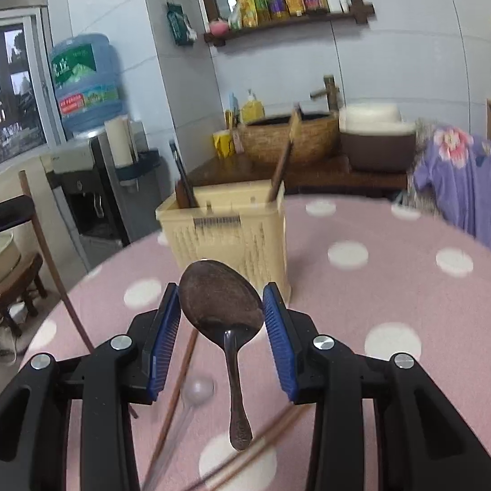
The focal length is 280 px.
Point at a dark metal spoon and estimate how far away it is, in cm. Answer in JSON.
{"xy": [218, 299], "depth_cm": 11.4}
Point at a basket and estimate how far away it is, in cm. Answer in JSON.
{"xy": [235, 228], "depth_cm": 28.8}
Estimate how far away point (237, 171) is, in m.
0.948
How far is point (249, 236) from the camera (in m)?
0.288
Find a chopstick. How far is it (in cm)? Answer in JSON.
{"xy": [298, 409], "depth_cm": 20.8}
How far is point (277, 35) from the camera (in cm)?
99.4
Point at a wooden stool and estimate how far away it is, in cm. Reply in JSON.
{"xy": [15, 285], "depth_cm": 50.5}
